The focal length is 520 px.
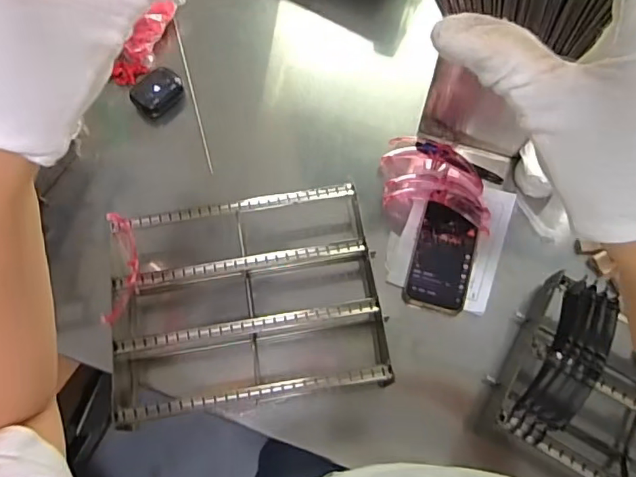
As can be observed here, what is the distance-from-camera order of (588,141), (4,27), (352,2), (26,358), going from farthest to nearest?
(352,2)
(26,358)
(588,141)
(4,27)

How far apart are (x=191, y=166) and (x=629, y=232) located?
2.005 ft

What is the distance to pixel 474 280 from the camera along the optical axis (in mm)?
655

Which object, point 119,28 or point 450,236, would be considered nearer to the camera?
point 119,28

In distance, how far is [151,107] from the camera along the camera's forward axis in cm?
74.7

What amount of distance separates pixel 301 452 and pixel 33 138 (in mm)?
506

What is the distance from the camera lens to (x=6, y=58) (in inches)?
7.09

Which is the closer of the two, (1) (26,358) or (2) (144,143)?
(1) (26,358)

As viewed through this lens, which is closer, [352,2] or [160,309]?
[160,309]

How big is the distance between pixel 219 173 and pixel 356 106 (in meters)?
0.22

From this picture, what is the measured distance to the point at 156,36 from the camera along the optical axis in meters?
0.79

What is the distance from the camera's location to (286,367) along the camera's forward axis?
2.143 ft

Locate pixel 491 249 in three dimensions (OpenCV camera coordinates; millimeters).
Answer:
(222, 15, 668)

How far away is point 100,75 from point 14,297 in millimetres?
129

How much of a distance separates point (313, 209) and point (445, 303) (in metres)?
0.23

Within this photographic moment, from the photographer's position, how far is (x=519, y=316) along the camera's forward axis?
2.101ft

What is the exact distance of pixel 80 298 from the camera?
2.640 ft

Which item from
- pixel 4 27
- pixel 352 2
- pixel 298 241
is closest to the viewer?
pixel 4 27

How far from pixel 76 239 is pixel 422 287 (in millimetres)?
507

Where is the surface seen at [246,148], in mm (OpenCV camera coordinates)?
(-102, -129, 747)

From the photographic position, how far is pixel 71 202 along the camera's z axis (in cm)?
75.2

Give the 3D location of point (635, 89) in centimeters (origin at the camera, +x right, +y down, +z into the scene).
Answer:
(10.5, -5.0, 17.4)

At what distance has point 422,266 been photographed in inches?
25.80
